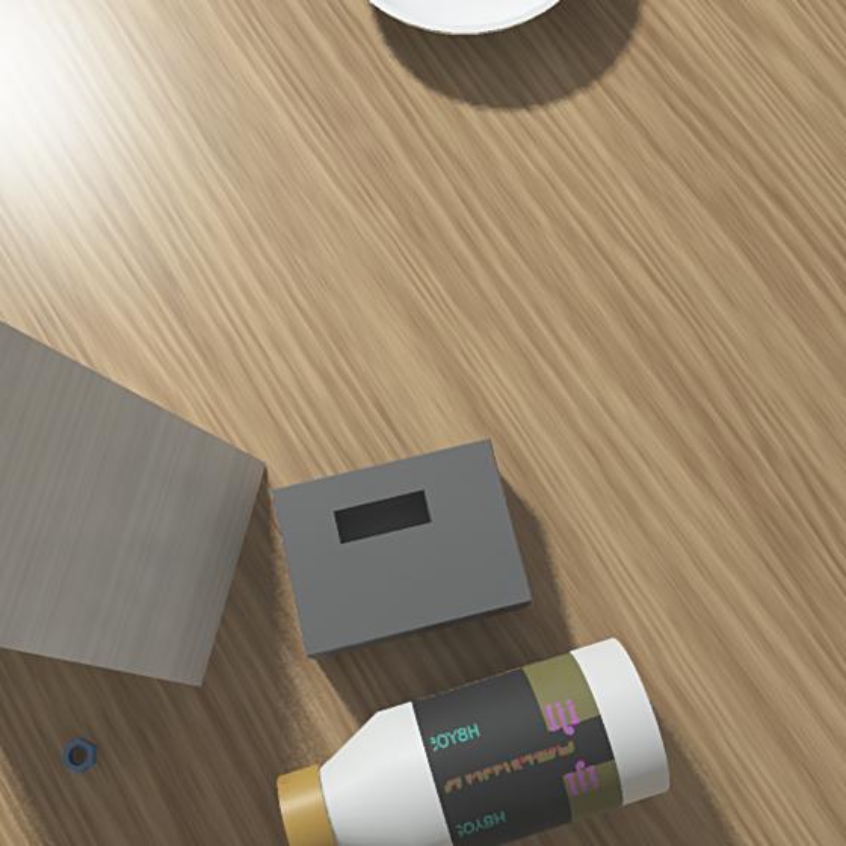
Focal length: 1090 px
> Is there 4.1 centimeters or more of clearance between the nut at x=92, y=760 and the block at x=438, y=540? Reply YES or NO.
YES
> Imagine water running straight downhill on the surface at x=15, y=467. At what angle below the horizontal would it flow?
64°
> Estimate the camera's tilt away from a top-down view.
14°
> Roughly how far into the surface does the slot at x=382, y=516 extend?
1.5 centimeters
